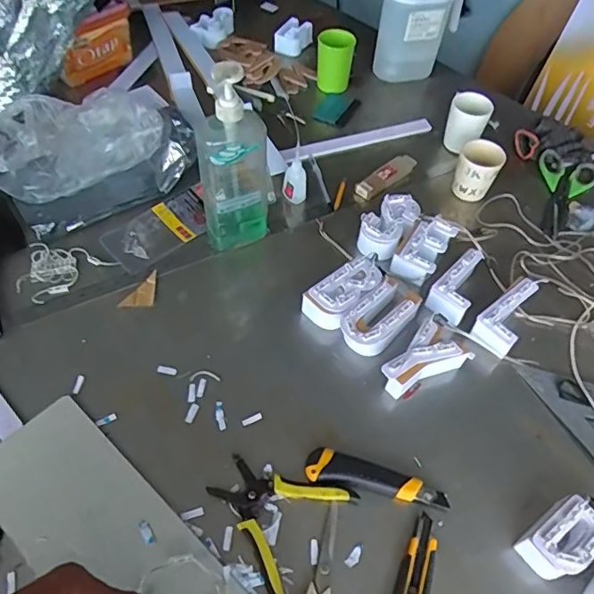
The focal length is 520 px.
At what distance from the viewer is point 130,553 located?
1.833 feet

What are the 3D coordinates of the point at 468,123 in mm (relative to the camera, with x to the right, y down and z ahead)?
(318, -321, 963)

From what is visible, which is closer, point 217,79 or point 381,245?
point 217,79

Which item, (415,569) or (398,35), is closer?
(415,569)

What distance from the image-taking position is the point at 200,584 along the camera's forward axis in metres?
0.540

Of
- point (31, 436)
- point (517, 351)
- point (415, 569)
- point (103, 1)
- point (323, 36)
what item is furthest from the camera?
point (323, 36)

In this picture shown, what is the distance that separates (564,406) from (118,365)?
59.7cm

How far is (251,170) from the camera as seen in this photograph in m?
0.714

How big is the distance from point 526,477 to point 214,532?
383mm

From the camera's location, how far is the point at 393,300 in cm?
79.2

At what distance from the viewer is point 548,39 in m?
1.732

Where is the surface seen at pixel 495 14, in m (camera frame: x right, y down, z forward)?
(0.657, -0.935, 1.721)

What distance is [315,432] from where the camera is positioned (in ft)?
2.141

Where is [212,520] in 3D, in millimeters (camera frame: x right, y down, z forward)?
(-95, 253, 588)

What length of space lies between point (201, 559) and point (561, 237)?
0.740m

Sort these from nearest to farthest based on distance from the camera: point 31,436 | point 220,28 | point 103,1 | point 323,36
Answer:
point 31,436, point 103,1, point 323,36, point 220,28

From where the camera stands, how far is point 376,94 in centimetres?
113.7

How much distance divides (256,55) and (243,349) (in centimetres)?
72.5

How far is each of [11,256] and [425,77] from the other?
0.922 m

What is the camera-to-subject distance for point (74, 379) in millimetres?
664

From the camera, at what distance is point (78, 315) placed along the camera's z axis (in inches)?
28.64

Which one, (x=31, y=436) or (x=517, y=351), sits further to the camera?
(x=517, y=351)

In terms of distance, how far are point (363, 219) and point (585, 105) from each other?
1177 millimetres
